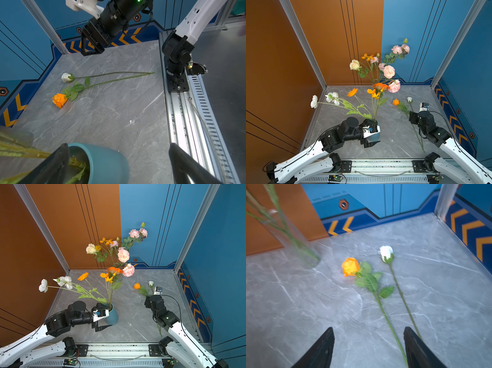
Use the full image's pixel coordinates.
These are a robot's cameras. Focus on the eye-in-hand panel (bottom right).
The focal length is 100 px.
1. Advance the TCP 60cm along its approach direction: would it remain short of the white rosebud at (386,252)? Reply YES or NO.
NO
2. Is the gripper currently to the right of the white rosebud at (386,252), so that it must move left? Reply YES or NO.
NO
